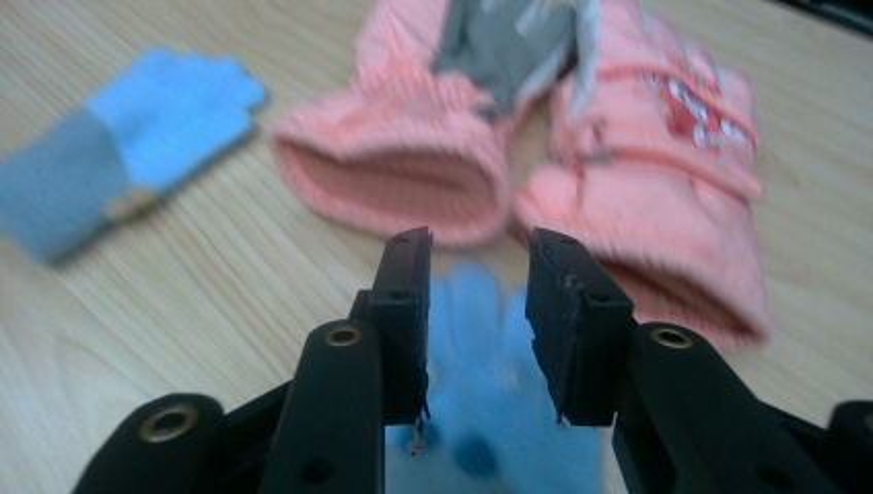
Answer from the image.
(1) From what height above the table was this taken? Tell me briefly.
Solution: The camera is 162mm above the table.
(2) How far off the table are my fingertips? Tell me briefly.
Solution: The tool tip's height over the table is 65mm.
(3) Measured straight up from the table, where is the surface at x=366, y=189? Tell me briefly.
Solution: Relative to the table, the height of the surface at x=366, y=189 is 22mm.
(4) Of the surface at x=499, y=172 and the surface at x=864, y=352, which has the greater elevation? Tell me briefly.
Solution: Of the surface at x=499, y=172 and the surface at x=864, y=352, the surface at x=499, y=172 is higher.
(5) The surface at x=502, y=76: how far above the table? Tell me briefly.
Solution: Measured up from the table, the surface at x=502, y=76 is at 37mm.
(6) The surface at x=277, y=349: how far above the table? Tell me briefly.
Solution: Relative to the table, the height of the surface at x=277, y=349 is 0mm.
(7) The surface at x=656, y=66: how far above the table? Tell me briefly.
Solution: Relative to the table, the height of the surface at x=656, y=66 is 46mm.
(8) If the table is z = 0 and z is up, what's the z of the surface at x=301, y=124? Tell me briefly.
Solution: Measured up from the table, the surface at x=301, y=124 is at 42mm.
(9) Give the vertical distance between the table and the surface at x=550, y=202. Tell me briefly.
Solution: Measured up from the table, the surface at x=550, y=202 is at 35mm.
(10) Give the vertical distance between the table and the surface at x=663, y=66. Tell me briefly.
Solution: Measured up from the table, the surface at x=663, y=66 is at 46mm.
